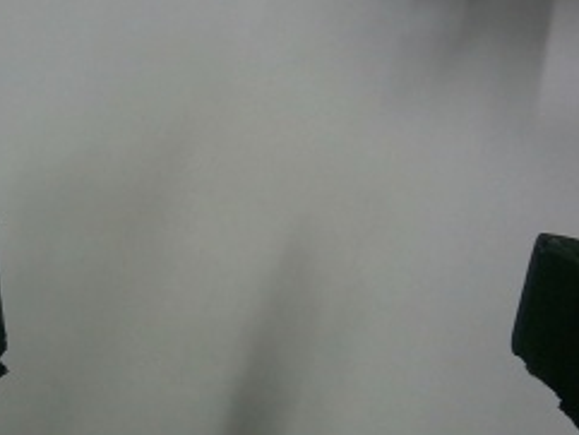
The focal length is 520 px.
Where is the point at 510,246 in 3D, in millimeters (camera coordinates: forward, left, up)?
(221, -86, -12)

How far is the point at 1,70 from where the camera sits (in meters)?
0.217

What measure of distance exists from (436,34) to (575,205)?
0.328ft

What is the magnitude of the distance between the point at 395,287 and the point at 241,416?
0.076 meters

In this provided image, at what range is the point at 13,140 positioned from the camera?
8.04 inches

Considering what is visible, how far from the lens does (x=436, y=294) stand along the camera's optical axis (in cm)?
20.8

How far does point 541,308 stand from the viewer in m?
0.090

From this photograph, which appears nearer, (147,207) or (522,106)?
(147,207)

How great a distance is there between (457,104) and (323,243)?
9.5 centimetres

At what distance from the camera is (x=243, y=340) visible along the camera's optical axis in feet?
0.615

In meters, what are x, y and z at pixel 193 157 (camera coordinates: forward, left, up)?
(0.215, 0.041, 0.025)

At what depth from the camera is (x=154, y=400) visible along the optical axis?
0.173 m

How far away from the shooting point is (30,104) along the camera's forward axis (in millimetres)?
213

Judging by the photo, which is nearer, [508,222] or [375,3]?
[508,222]

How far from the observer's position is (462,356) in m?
0.199

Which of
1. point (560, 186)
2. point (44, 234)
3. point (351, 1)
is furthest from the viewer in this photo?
point (351, 1)

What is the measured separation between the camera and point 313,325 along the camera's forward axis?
0.638ft

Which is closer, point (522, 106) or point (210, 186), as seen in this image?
point (210, 186)

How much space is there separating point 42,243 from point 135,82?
84 millimetres

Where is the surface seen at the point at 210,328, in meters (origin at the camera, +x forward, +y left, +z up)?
(0.187, 0.029, -0.040)

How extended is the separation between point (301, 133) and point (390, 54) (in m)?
0.064

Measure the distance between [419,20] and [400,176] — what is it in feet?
0.295

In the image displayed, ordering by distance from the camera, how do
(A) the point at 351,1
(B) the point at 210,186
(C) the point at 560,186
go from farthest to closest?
(A) the point at 351,1 → (C) the point at 560,186 → (B) the point at 210,186
